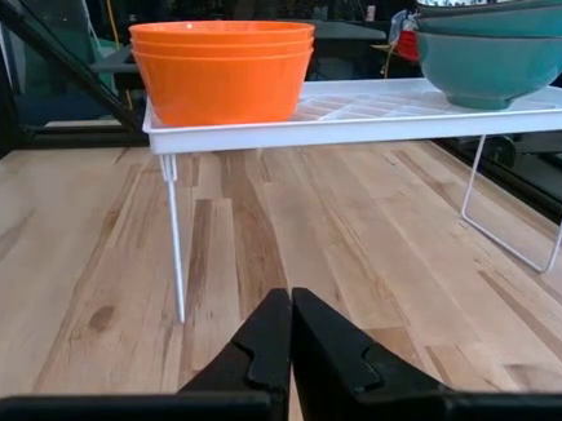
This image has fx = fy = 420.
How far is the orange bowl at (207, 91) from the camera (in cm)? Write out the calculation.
True size ≈ 10.2 cm
Opposite edges: (146, 88), (300, 87)
Apparent size = √((300 - 146)² + (88 - 87)²) = 154 px
Depth = focal length × true size / apparent size = 420 × 10.2 / 154 = 27.8 cm
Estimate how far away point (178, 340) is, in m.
0.31
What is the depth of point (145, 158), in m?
0.67
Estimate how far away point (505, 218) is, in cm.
48.1
